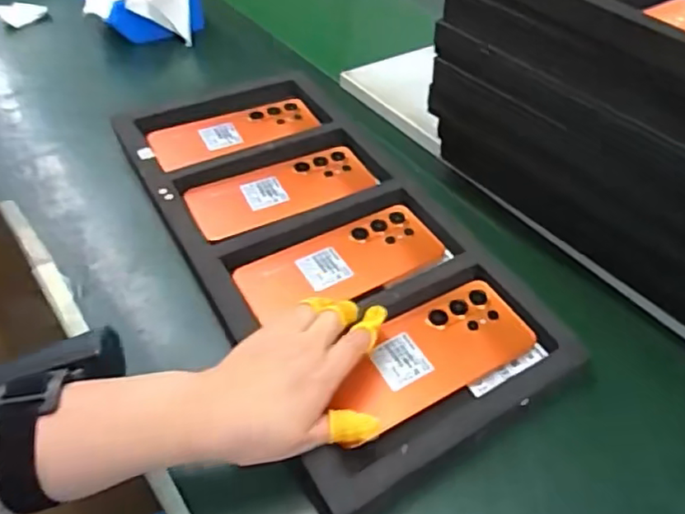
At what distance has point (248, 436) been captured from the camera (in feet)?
1.19

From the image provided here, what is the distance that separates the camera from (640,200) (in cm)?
41.7

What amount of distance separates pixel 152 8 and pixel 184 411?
23.82 inches

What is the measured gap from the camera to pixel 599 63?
0.39 metres

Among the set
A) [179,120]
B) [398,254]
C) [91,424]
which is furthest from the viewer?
[179,120]

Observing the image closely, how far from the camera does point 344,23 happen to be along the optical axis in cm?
122.1

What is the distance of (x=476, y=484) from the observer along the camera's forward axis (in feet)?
1.31

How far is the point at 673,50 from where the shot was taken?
341 mm

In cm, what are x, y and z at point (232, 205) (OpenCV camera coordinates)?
(-9.9, -4.9, 57.2)

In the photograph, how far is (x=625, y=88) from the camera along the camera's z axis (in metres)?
0.38

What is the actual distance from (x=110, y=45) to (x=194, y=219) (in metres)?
0.44

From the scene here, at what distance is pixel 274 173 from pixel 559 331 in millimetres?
317

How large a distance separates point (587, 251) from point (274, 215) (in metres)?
0.29

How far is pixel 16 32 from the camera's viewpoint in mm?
861

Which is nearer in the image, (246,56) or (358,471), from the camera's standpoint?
(358,471)

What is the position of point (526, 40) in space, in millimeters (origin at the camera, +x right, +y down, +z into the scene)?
(143, -167, 435)

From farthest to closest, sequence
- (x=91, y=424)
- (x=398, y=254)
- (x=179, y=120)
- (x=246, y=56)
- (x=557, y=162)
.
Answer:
(x=246, y=56) → (x=179, y=120) → (x=398, y=254) → (x=557, y=162) → (x=91, y=424)

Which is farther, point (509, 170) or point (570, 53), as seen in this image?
point (509, 170)

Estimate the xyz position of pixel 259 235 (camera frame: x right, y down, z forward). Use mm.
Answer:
(-70, -20, 534)

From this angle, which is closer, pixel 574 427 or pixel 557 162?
pixel 574 427

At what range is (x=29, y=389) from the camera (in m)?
0.36

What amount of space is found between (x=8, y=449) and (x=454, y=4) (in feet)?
1.40

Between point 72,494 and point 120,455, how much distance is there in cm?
3.3
